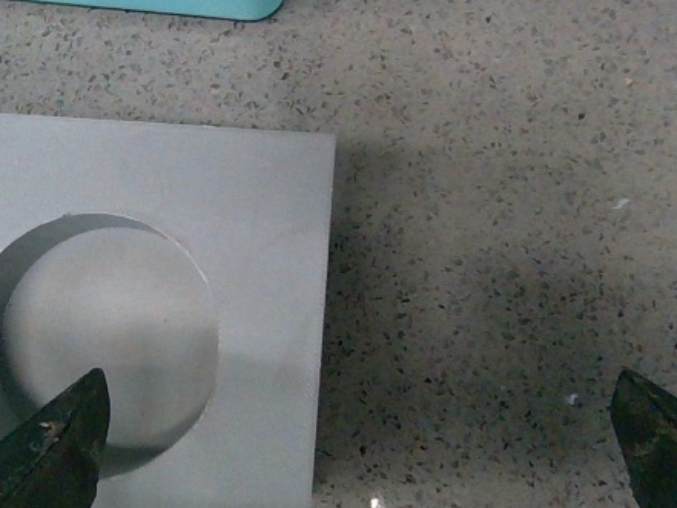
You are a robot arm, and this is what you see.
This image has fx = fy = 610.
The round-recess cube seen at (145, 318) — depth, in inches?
4.8 in

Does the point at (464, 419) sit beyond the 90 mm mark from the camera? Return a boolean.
True

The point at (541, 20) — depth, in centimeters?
21.2 cm

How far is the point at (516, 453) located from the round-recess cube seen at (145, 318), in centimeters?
12.4 cm

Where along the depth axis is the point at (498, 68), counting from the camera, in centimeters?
20.8 cm

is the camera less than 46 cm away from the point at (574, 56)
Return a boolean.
True

